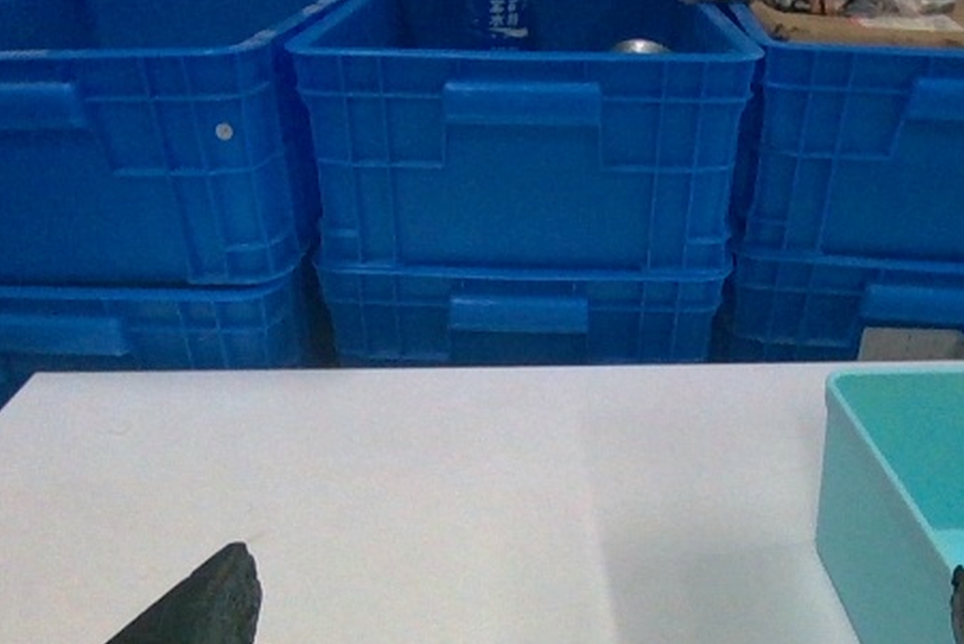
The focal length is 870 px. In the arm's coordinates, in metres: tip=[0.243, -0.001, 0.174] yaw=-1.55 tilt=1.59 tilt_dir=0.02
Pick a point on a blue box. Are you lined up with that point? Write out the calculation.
Blue box: at (888, 510)
Spot straight below the gripper: below the image
Offset right in the image ≈ 0.132 m
Offset up in the image ≈ 0.198 m
Image right, in the arm's axes = (cos(yaw), sin(yaw)) = (cos(-1.55), sin(-1.55)) = (0.021, -1.000)
Image up, in the arm's axes = (-sin(yaw), cos(yaw)) = (1.000, 0.021)
Move = offset right · image right + offset up · image up = 0.132 · (0.021, -1.000) + 0.198 · (1.000, 0.021) = (0.201, -0.128) m
Target = tip + move = (0.243, -0.001) + (0.201, -0.128) = (0.444, -0.129) m
Length of the move = √(0.201² + (-0.128)²) = 0.238 m
Lined up (within 0.02 m)? 0.238 ≥ 0.02, so no
